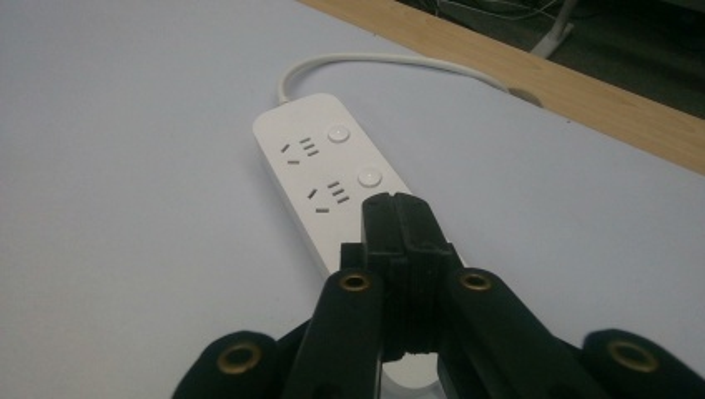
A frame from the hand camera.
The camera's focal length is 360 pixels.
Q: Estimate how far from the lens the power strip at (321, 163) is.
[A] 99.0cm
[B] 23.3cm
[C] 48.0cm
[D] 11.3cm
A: B
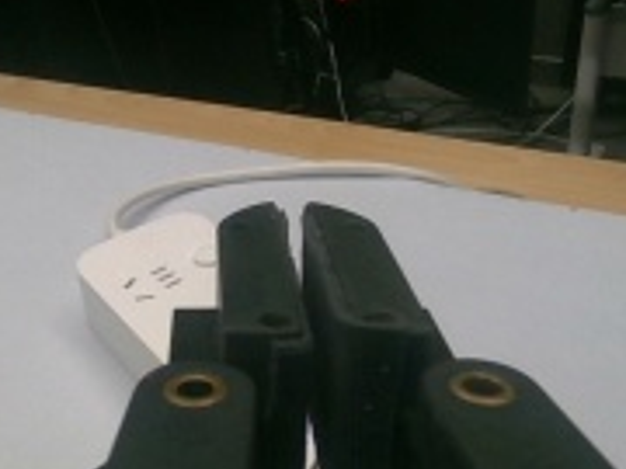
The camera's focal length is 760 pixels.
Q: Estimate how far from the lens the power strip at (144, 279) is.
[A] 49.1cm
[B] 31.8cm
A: B
